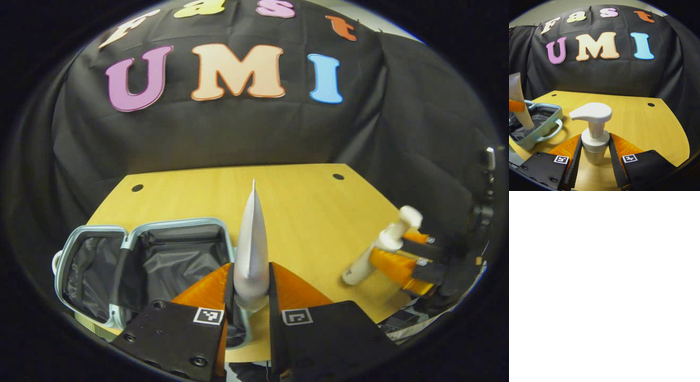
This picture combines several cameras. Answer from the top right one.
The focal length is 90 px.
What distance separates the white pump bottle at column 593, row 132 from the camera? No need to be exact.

Approximately 4 inches.

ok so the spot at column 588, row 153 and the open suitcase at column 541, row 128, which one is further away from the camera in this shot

The open suitcase at column 541, row 128.

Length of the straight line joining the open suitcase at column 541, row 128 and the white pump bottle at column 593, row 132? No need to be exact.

Approximately 11 inches.

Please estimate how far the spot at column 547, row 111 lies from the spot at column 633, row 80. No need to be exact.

Approximately 27 inches.

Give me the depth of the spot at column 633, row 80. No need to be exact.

Approximately 27 inches.

